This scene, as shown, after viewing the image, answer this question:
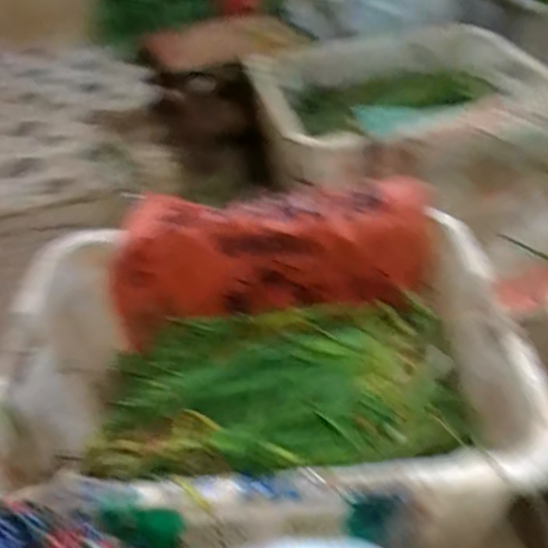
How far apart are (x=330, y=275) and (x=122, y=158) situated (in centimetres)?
120.0

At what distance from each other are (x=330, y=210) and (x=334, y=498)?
1.632ft

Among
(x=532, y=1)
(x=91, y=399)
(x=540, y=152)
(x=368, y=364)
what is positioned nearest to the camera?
(x=368, y=364)

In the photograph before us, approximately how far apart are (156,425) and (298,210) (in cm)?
43.3

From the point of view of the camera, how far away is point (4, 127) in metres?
2.464

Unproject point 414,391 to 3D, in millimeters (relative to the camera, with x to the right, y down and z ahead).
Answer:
(225, 189, 844)

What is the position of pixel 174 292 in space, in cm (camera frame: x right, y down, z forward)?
(-18.4, 3.4, 97.0)

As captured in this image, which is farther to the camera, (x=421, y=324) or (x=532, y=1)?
(x=532, y=1)

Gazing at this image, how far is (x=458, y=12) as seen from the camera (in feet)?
6.193

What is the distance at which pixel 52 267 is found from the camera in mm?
921

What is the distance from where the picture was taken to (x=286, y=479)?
0.554 m

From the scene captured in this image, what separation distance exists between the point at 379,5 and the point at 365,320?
54.09 inches

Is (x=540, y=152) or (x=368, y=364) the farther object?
(x=540, y=152)

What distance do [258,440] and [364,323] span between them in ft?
0.927

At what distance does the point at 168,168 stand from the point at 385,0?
957mm

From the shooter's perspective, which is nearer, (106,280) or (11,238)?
(106,280)

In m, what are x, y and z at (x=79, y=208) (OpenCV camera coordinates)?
(-0.658, -0.220, 1.781)

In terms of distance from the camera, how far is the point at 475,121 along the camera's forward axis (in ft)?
4.337

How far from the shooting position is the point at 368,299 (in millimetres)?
950

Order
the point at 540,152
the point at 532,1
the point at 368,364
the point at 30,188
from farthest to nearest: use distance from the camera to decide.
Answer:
1. the point at 30,188
2. the point at 532,1
3. the point at 540,152
4. the point at 368,364

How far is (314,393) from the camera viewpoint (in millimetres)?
864

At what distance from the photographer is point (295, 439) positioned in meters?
0.818

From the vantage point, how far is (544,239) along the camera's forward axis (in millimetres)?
1354
